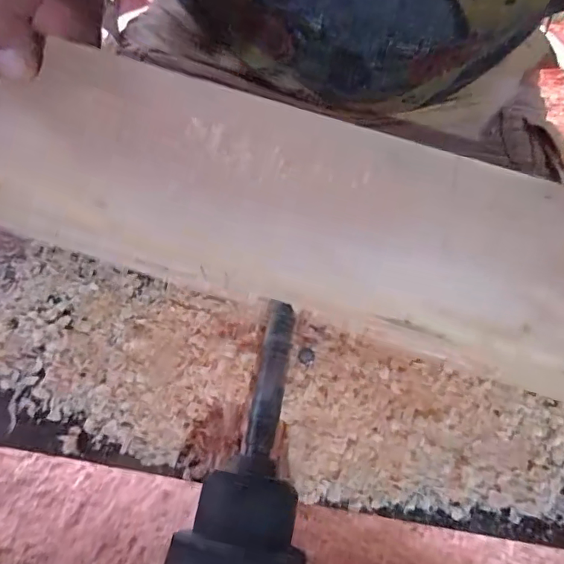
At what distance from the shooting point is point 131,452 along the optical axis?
278mm

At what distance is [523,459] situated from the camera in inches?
10.41

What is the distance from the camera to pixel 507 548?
0.79m

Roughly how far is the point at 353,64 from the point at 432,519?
12.28 inches

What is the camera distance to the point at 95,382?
0.963 feet

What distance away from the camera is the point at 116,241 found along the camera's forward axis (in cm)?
25.2

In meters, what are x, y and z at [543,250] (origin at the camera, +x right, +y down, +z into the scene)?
(0.139, -0.017, 0.251)

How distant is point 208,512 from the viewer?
0.23 metres

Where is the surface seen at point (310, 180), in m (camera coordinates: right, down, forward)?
(0.016, -0.055, 0.262)

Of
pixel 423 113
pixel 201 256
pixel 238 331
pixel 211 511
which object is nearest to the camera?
pixel 211 511

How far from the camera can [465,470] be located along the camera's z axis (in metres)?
0.26

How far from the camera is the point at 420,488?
26.4 centimetres

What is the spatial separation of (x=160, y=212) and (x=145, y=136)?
0.04m

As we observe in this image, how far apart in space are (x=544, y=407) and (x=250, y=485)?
0.18 metres

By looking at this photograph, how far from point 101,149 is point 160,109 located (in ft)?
0.13

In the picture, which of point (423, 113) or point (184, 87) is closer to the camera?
point (184, 87)

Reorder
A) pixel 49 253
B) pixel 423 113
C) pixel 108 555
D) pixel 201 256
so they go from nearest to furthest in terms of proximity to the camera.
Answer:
1. pixel 201 256
2. pixel 49 253
3. pixel 423 113
4. pixel 108 555

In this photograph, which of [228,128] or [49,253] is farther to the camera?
[49,253]

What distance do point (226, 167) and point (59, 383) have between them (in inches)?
6.41

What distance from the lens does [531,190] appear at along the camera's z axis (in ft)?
0.86

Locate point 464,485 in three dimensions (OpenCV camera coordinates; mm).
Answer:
(101, 112, 259)

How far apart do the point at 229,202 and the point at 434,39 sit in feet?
0.59

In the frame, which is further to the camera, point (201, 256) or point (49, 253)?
point (49, 253)
